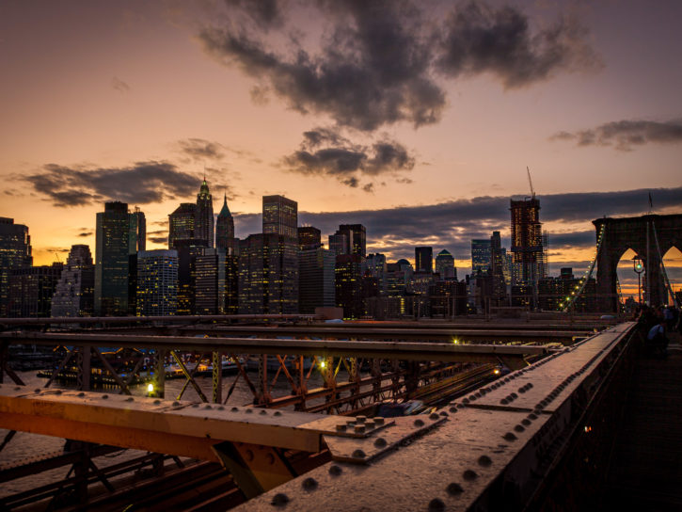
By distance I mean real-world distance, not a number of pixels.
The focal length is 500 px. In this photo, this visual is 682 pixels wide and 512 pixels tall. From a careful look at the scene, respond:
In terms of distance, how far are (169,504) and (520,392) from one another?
1203 cm

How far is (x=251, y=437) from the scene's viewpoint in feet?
10.3

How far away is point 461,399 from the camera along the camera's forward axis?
11.0 ft

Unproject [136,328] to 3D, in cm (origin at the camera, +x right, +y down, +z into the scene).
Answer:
(-582, 209, 1417)

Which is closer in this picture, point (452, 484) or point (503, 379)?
point (452, 484)

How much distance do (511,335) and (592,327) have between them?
10360 mm

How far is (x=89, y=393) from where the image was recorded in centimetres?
434

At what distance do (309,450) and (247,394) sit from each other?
71889mm

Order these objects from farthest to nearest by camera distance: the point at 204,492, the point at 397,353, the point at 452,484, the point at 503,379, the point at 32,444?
1. the point at 32,444
2. the point at 204,492
3. the point at 397,353
4. the point at 503,379
5. the point at 452,484

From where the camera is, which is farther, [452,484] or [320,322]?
[320,322]

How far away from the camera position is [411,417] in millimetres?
2930

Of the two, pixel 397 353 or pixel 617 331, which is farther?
pixel 617 331

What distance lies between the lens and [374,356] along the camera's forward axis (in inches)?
351

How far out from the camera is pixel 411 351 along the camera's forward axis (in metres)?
8.93

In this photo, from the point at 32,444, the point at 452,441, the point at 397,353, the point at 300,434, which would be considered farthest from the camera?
the point at 32,444

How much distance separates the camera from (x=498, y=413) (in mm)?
2944

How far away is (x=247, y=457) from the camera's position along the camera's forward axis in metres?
3.33

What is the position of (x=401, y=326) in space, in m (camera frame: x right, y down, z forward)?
(2.00, 2.35, 16.76)

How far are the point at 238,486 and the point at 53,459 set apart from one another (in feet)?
28.4

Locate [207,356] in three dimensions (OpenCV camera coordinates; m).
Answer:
(-4.63, 3.48, 17.27)

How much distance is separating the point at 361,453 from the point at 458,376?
105 ft

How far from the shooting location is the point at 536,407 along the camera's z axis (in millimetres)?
3002

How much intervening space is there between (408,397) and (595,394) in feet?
71.2
